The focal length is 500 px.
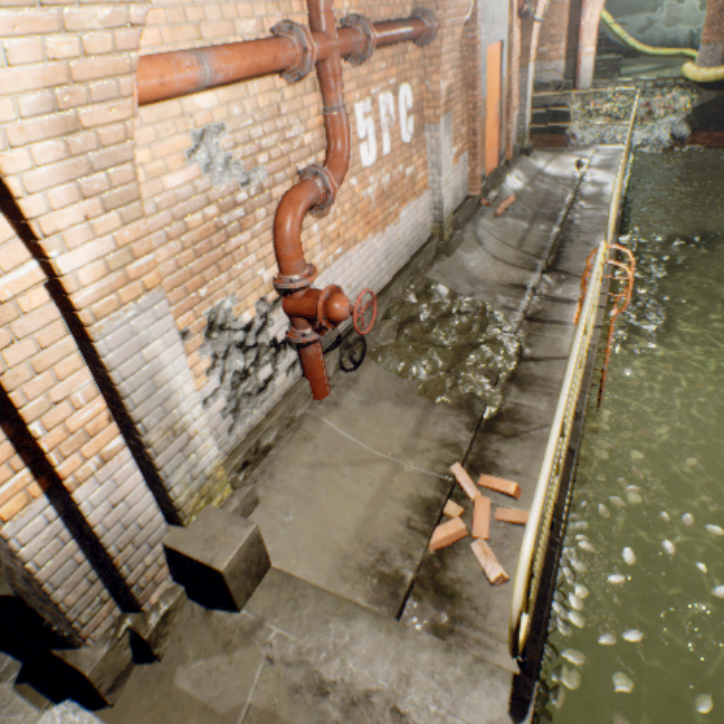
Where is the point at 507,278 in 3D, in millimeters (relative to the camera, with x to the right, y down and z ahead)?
(2003, -1176, 6707)

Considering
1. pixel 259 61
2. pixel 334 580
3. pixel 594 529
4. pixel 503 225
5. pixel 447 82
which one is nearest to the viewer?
pixel 259 61

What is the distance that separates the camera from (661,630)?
25.6 feet

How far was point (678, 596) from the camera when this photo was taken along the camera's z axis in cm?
822

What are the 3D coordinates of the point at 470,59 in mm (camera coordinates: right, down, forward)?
(1583, -4422, 6841)

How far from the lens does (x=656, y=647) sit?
7633 mm

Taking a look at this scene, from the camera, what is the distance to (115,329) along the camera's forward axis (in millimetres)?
2509

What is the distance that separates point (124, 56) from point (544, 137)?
17576mm

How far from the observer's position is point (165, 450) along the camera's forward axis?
118 inches

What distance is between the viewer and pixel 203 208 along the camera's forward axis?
311 cm

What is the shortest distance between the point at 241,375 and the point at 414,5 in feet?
14.5

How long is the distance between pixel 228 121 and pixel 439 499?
3146 millimetres

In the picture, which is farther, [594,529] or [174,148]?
[594,529]

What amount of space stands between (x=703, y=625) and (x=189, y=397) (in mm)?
8720

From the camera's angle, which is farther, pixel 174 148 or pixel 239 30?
pixel 239 30

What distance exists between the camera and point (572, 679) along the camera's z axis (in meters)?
4.09

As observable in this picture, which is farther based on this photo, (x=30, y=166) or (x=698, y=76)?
(x=698, y=76)

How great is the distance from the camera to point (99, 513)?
279cm

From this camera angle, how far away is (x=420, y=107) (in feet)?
18.9

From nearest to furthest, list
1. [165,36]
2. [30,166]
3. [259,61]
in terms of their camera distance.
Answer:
[30,166] < [165,36] < [259,61]

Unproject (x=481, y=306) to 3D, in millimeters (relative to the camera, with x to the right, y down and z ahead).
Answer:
(1378, -667, 5662)

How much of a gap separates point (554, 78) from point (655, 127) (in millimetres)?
4310

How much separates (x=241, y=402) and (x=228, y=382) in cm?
24
